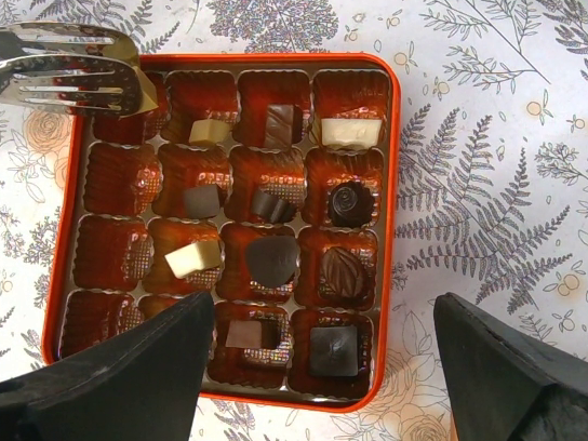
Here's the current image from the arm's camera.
To bring the cream-white rectangular chocolate at (195,257) into the middle of the view after focusing on the ridged round chocolate at (345,276), should I tell the operator to pan right or left?

Left

Seen from the camera, is the motion right or left when the hand shifts sideways from where the cream-white rectangular chocolate at (195,257) is to where the ridged round chocolate at (345,276) is?

Right

